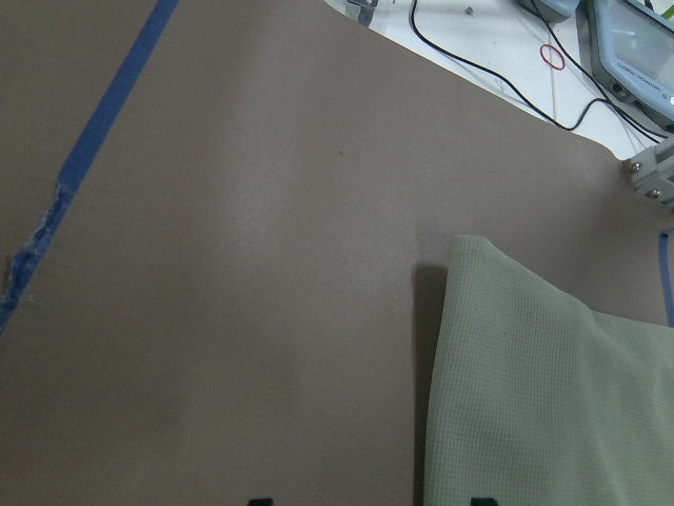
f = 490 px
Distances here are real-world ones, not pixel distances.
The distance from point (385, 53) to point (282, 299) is 20.3 centimetres.
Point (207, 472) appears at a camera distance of 19.5 centimetres.
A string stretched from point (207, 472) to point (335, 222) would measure 13.7 centimetres.
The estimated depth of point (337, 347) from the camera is 24.0 centimetres.
